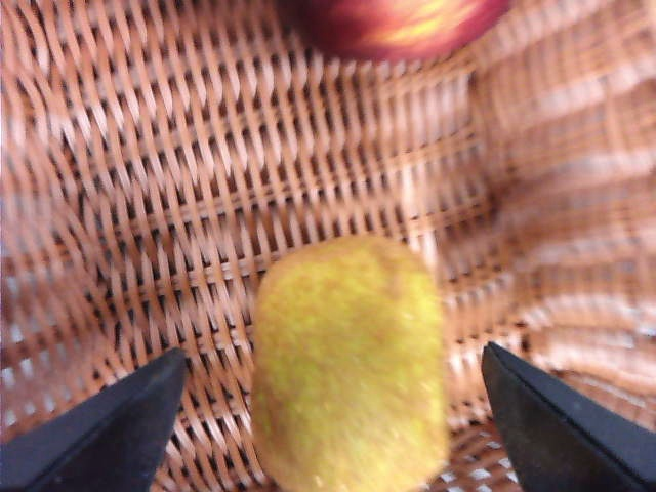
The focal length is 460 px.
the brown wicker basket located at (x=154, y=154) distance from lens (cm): 14.6
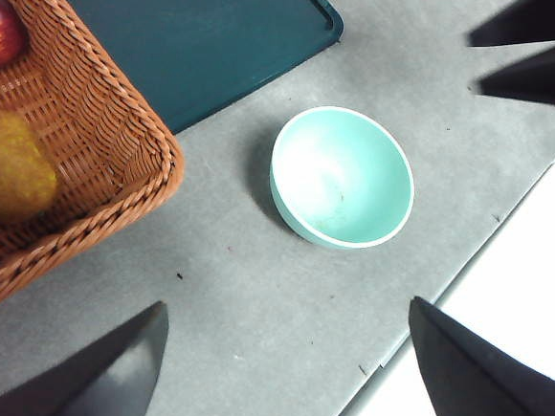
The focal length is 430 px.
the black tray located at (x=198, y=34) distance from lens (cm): 40.5
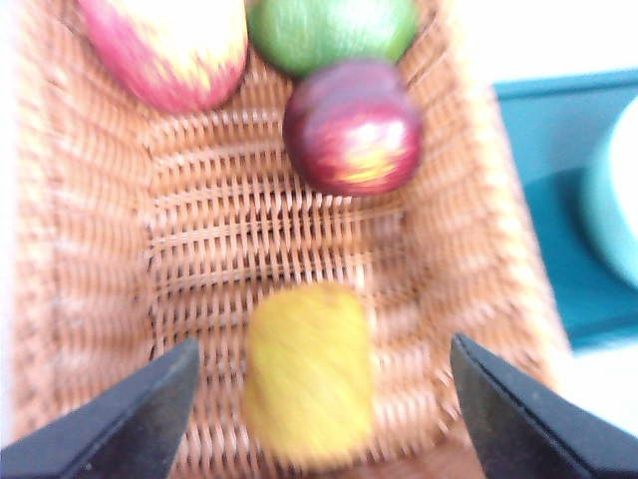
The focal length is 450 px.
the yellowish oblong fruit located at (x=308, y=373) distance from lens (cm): 16.6
